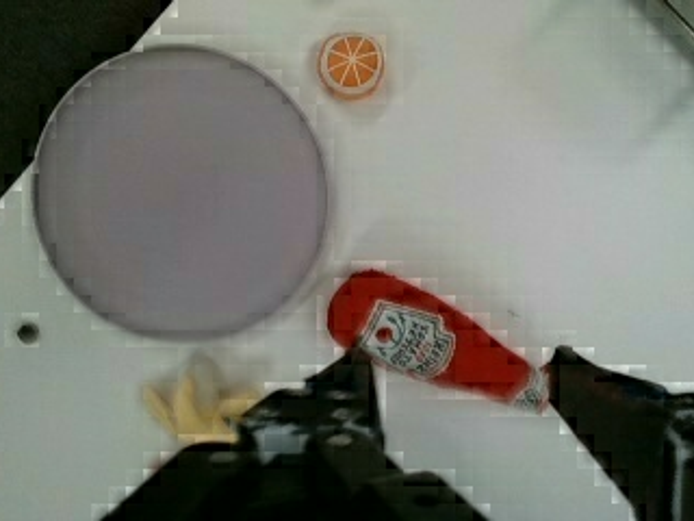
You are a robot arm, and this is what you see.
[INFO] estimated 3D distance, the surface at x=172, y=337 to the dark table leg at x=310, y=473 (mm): Can't see any dark table leg
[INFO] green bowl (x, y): No green bowl in view
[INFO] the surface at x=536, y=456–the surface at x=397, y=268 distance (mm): 199
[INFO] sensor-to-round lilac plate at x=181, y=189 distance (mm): 555
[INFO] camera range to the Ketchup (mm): 541
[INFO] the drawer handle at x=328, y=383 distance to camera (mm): Not in frame
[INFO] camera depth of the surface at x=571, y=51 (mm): 593
